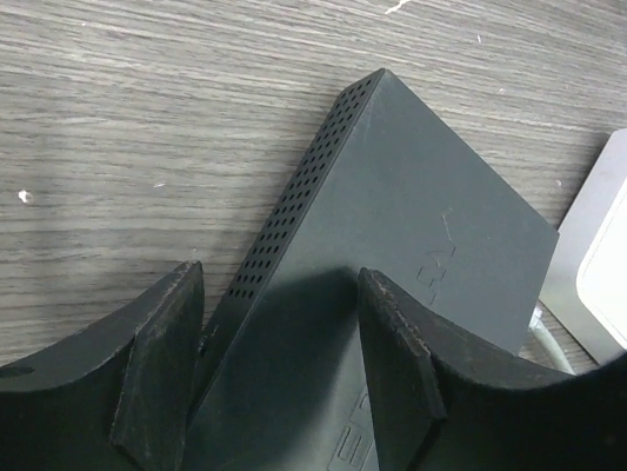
Q1. Camera distance of the spot at pixel (227, 84)? Roughly is fine.
A1. 16 centimetres

Q2. How far are the spot at pixel (325, 451) and the spot at pixel (227, 84) from each other? Roughly is fine.
A2. 12 centimetres

Q3. The spot at pixel (595, 105) vs the spot at pixel (71, 154): how much deeper into the scene is the first? Roughly is fine.
A3. 13 centimetres

Q4. Which is at less depth: the spot at pixel (624, 74) or the spot at pixel (325, 451)?
A4. the spot at pixel (325, 451)

Q5. distance camera the spot at pixel (440, 126)
Roughly is fine.
A5. 17 centimetres

Q6. How far is the spot at pixel (440, 126) away from the spot at pixel (1, 190)? Roughly is fine.
A6. 14 centimetres

Q7. Estimate the camera's range to the spot at pixel (1, 190). Roughly is fine.
A7. 13 centimetres

